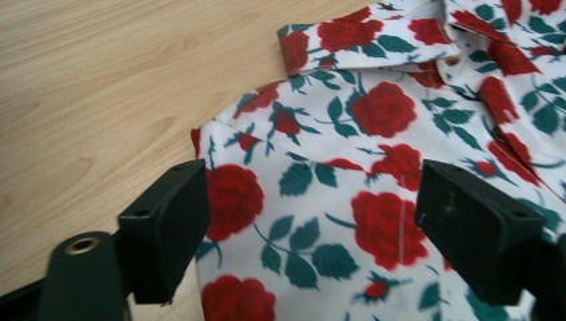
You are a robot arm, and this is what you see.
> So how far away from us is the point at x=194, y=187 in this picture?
about 8.5 centimetres
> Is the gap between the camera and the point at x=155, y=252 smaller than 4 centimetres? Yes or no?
no
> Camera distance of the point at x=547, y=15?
about 21.0 centimetres
